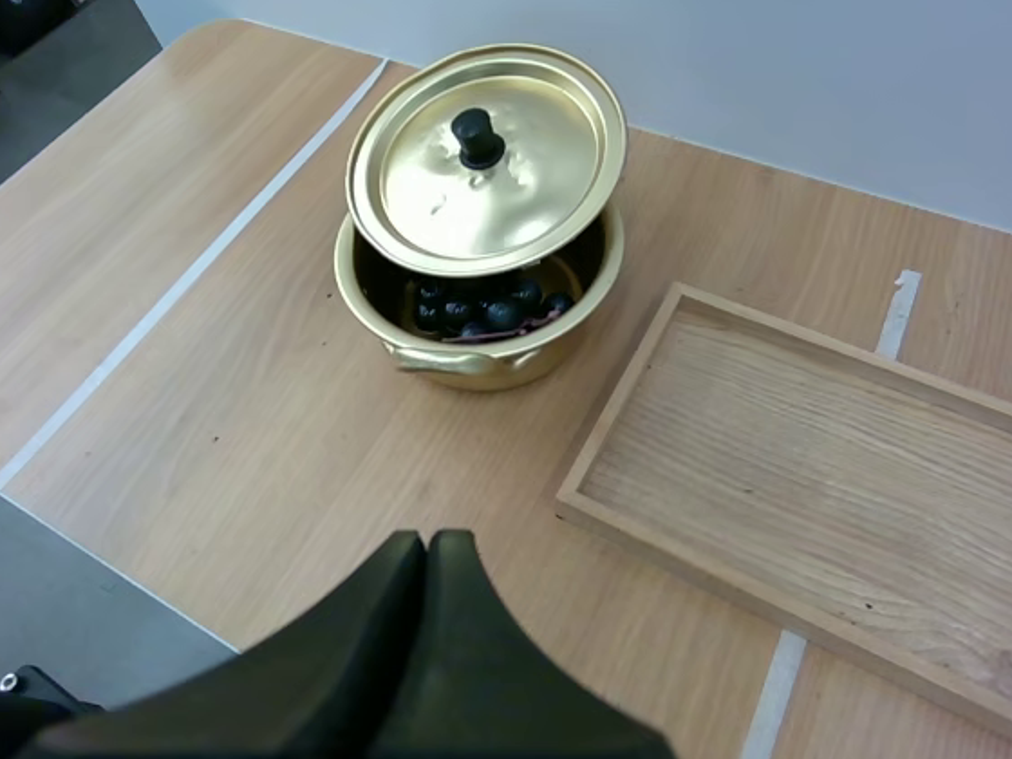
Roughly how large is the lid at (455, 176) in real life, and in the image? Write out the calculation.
True span ≈ 15.5 cm
Opposite edges: (359, 225), (614, 97)
Span in the image = √((614 − 359)² + (225 − 97)²) = 285 px
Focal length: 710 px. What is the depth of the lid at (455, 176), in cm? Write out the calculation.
Distance from the camera = focal length × true span / span in the image = 710 × 15.5 / 285 = 38.6 cm
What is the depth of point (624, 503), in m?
0.375
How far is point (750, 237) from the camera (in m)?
0.475
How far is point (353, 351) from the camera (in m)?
0.454
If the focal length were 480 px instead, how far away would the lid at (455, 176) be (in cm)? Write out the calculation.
Distance from the camera = focal length × true span / span in the image = 480 × 15.5 / 285 = 26.1 cm
